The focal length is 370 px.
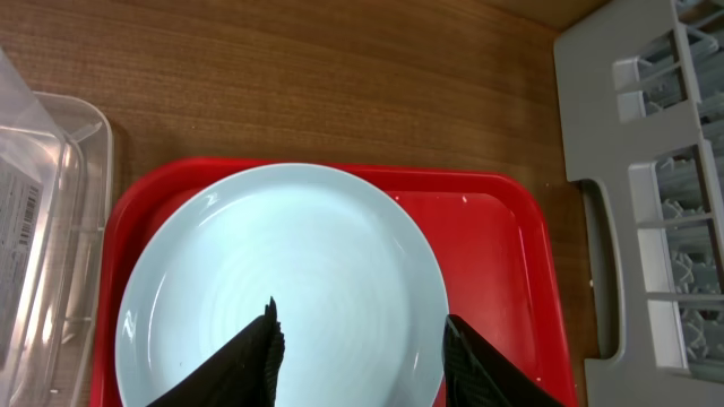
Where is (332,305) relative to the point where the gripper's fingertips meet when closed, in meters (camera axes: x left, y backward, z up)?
(0.018, -0.136, -0.030)

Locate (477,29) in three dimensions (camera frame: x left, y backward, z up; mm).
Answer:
(-109, -344, 165)

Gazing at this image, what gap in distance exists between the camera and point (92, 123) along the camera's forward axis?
206 mm

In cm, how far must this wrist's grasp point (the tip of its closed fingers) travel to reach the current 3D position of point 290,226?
14.4

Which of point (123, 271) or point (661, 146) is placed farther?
point (661, 146)

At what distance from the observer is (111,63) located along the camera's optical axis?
223mm

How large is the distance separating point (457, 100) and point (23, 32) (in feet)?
0.97

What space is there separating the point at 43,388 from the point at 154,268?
0.234 feet

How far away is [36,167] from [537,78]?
39.8 cm

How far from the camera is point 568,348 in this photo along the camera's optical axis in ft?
0.89

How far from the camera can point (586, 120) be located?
328mm

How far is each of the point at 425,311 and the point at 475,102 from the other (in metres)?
0.19

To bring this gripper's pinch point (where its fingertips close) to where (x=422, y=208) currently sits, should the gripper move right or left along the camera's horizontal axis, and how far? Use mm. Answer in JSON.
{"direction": "right", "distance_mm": 46}

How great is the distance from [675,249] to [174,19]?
0.39 m

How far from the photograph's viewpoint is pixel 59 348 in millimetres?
180

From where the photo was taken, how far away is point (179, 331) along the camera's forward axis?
19.9 cm

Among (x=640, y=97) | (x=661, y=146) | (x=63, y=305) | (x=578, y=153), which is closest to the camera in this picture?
(x=63, y=305)

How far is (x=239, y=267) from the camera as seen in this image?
0.711 feet

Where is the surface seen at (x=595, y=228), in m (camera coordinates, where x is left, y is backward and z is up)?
(-0.207, -0.323, -0.021)

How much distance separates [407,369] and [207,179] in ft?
0.56

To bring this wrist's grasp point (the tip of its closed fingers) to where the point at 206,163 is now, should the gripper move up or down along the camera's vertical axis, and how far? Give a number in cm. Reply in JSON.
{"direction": "up", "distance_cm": 5.8}

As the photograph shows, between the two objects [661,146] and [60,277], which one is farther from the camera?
[661,146]

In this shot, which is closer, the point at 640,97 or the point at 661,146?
the point at 661,146

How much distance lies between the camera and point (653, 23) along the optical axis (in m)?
0.29

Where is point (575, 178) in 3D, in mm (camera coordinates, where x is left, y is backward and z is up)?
(-193, -330, 24)

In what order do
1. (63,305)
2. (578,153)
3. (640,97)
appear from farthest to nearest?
1. (578,153)
2. (640,97)
3. (63,305)

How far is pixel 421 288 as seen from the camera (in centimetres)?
24.3
